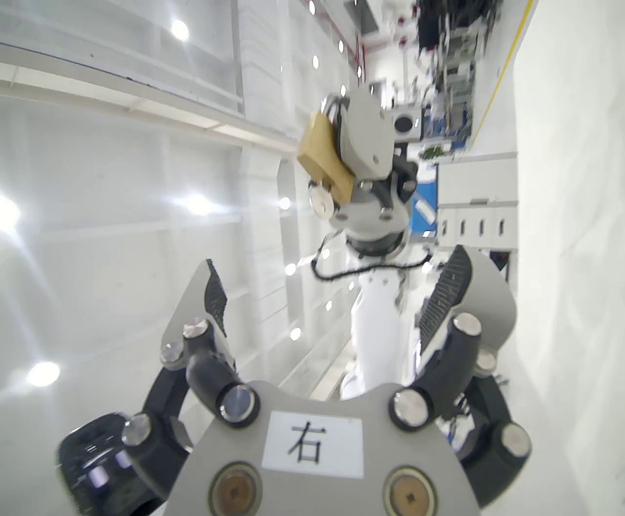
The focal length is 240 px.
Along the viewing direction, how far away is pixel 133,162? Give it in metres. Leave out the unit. 2.83
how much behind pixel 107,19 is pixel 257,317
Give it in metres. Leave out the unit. 2.04
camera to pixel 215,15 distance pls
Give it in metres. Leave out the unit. 3.38
